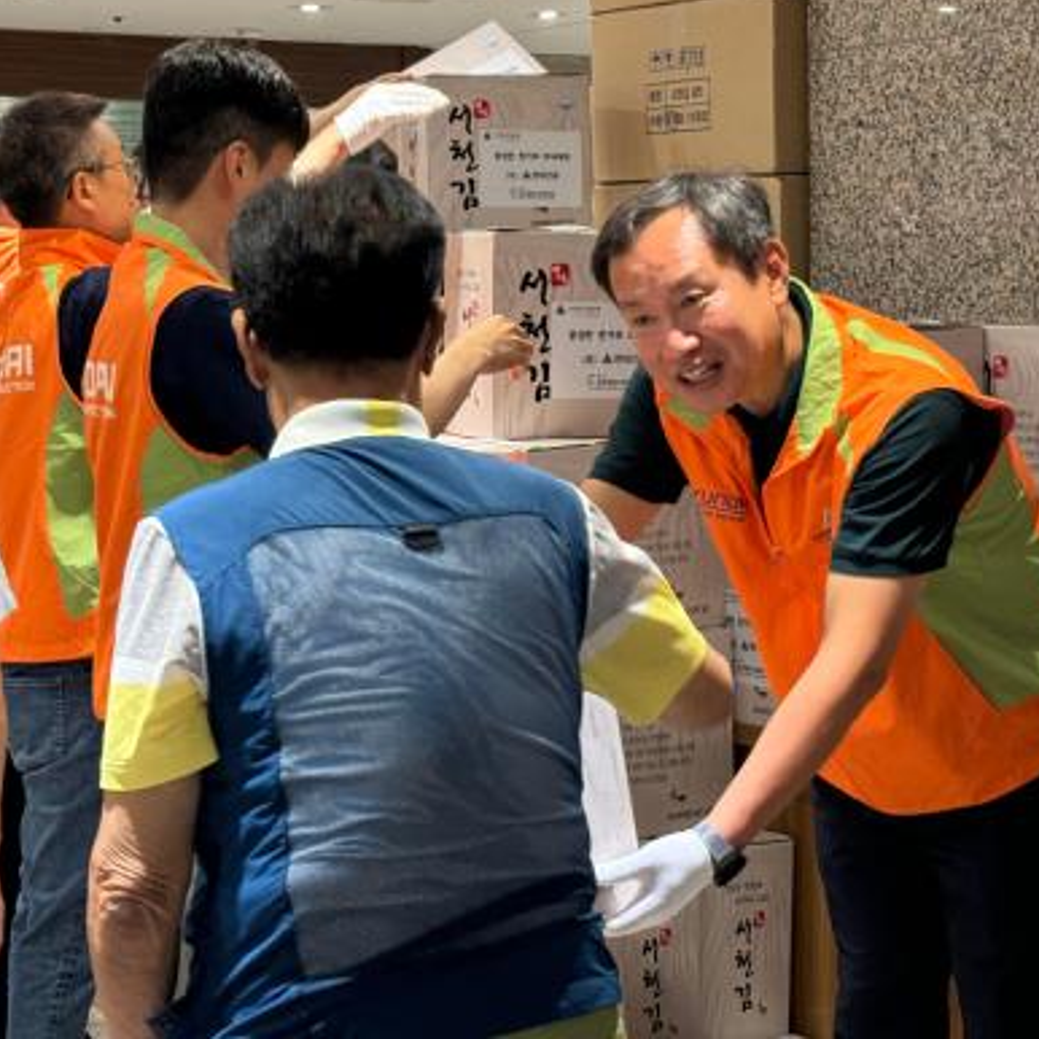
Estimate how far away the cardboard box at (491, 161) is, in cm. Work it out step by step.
Edge pixels: (390, 143), (590, 143)
Real size ≈ 33.4 cm
Apparent size = 590 − 390 = 200 px
Focal length ≈ 2200 px
Distance = focal length × real size / apparent size = 2200 × 33.4 / 200 = 367.4 cm
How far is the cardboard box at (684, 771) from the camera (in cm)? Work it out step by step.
Edge pixels: (661, 723), (661, 835)
Real size ≈ 18.4 cm
Apparent size = 835 − 723 = 112 px
Distance = focal length × real size / apparent size = 2200 × 18.4 / 112 = 361.4 cm
